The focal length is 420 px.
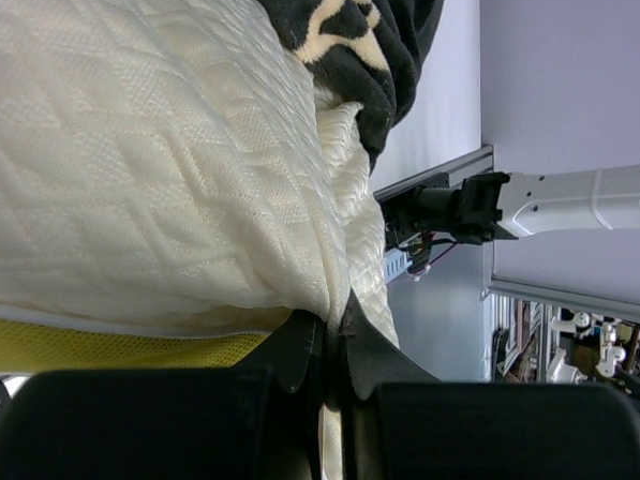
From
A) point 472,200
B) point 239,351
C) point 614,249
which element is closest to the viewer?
point 239,351

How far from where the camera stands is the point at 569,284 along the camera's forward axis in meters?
0.796

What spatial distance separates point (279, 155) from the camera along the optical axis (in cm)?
14.0

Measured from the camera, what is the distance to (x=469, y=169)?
0.750m

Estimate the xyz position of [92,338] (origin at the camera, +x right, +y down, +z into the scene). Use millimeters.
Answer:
(-70, 30, 128)

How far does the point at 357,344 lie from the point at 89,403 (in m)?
0.065

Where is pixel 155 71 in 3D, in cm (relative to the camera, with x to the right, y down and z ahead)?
(-4.8, -4.9, 12.2)

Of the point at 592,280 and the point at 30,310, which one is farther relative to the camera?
the point at 592,280

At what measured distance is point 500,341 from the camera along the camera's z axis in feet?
3.248

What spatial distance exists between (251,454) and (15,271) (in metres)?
0.109

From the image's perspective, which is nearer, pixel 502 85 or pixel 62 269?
pixel 62 269

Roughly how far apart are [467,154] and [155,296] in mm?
720

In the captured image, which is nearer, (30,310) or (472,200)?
(30,310)

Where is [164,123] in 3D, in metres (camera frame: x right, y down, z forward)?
(-0.044, -0.033, 0.119)

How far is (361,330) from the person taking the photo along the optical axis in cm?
10.1

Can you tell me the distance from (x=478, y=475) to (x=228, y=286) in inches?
4.01

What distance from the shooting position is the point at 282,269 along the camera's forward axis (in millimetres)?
118

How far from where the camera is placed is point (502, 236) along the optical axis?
1.651 ft

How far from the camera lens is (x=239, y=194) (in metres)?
0.122

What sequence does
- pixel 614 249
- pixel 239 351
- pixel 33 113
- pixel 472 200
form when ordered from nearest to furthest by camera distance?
pixel 33 113 → pixel 239 351 → pixel 472 200 → pixel 614 249

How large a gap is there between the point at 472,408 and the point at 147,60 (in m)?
0.127

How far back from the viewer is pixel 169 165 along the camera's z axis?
0.392 feet
